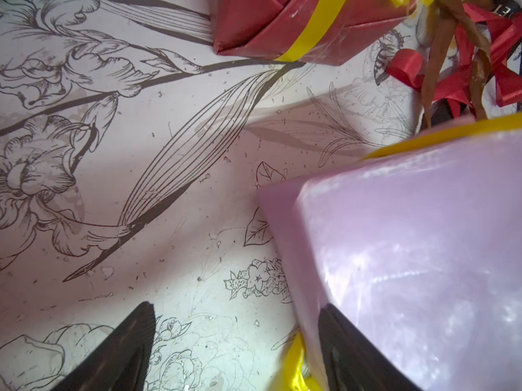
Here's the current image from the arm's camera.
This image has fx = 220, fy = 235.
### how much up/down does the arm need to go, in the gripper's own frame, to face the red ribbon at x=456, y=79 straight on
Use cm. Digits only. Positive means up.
8.2

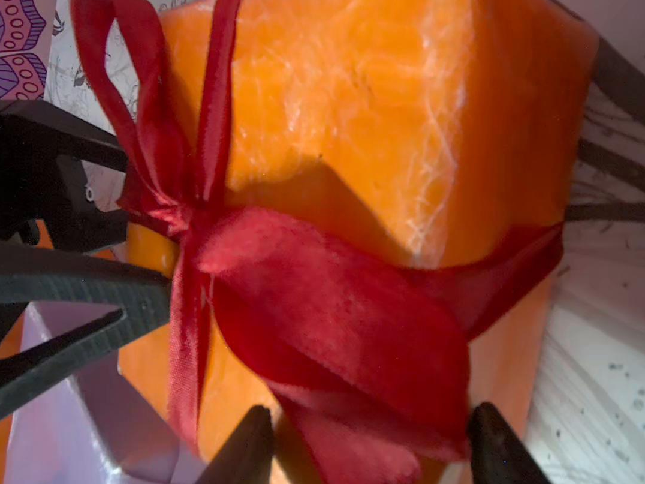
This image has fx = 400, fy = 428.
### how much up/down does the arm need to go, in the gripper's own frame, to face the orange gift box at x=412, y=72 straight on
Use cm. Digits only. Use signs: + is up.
7.4

